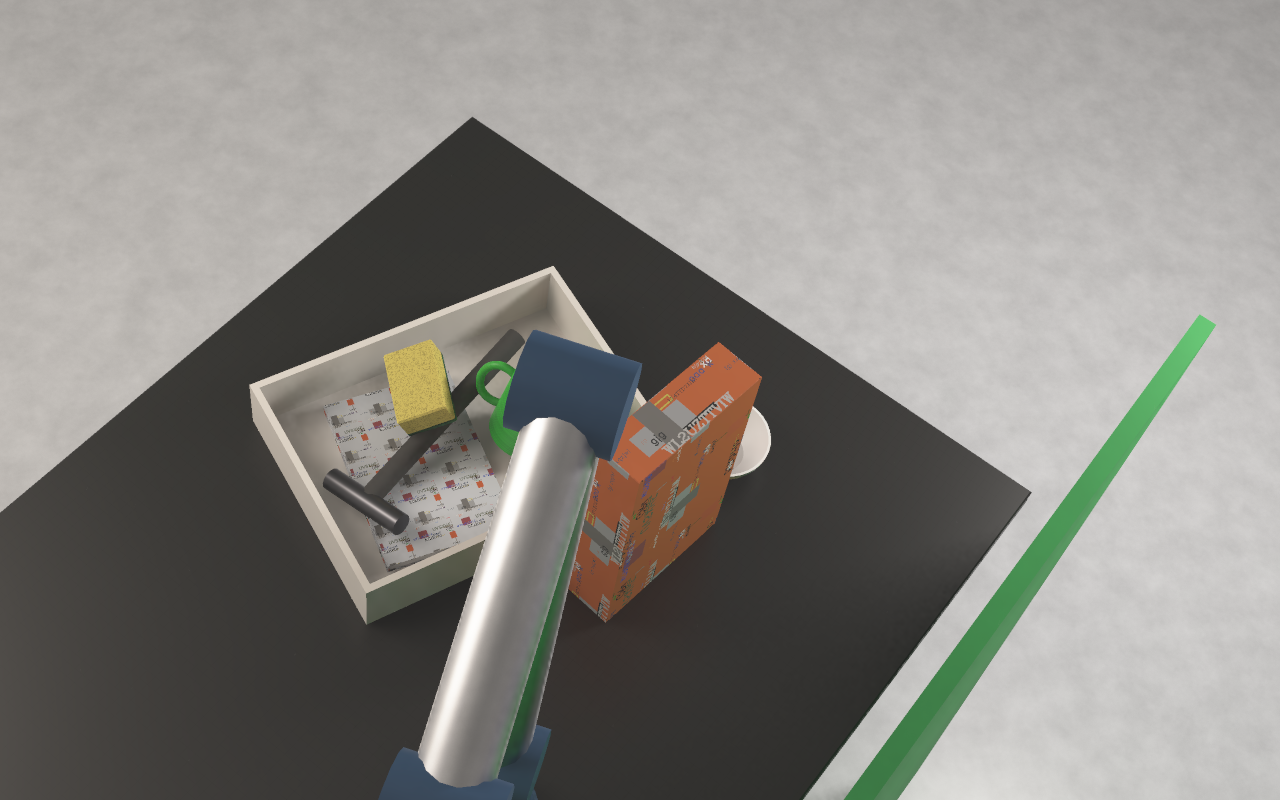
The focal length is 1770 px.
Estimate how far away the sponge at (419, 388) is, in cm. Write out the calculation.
Real span ≈ 10.0 cm
Edge pixels: (410, 346), (428, 429)
Apparent span = sqrt((428 - 410)^2 + (429 - 346)^2) = 85 px
Distance from the camera = focal length * real span / apparent span = 1770 * 10.0 / 85 = 208.2 cm
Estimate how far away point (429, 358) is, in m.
2.036
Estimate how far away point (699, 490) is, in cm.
193.9
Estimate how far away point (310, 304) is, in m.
2.191
